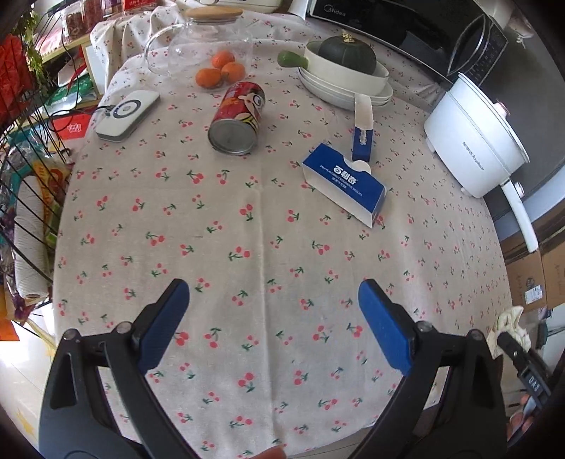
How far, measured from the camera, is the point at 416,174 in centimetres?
27.9

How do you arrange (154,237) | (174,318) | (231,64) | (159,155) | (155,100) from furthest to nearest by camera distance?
(231,64) → (155,100) → (159,155) → (154,237) → (174,318)

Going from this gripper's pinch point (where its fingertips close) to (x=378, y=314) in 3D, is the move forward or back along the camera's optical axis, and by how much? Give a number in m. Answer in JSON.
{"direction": "back", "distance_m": 0.042}

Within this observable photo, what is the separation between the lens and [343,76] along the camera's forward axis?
0.252m

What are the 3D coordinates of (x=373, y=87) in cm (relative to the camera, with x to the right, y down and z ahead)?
(15.2, -20.6, 25.9)

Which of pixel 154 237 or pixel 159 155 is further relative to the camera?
pixel 159 155

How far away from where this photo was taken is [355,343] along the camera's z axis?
16.7 centimetres

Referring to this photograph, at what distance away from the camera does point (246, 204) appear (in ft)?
0.671

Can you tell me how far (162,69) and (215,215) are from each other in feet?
1.043

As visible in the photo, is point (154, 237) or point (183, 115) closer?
point (154, 237)

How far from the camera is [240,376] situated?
0.455 ft

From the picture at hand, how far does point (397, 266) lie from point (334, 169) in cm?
12.8

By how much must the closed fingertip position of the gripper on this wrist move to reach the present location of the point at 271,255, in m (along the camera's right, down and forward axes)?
(-0.002, -0.006, 0.058)

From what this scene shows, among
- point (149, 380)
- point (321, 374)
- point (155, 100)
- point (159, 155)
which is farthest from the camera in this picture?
point (155, 100)

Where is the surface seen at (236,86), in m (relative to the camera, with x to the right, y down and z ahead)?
(-0.043, -0.158, 0.215)

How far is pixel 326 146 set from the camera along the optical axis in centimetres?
23.3

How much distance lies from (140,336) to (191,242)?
0.397 ft

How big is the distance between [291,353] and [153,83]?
408 mm

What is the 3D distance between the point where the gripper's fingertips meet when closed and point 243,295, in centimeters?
5.2

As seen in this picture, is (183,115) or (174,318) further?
(183,115)

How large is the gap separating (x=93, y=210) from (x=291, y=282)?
0.690ft

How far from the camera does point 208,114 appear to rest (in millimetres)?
248

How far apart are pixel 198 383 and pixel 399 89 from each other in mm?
628

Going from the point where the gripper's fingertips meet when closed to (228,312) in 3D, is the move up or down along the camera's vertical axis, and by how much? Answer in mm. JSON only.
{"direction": "down", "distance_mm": 37}

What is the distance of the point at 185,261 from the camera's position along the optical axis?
0.170 m

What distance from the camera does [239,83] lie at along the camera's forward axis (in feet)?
0.717

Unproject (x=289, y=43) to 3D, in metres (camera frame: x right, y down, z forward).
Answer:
(0.030, -0.343, 0.313)
